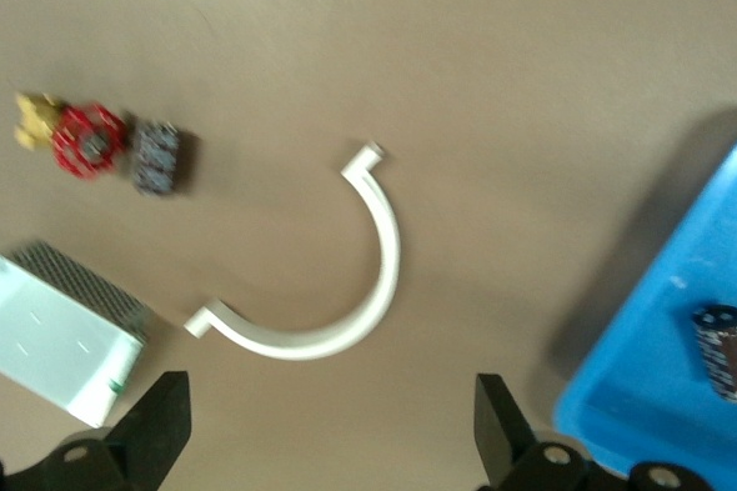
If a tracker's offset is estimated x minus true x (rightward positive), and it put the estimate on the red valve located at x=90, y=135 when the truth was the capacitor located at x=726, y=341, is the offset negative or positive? negative
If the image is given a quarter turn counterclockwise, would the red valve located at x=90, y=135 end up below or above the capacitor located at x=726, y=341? below
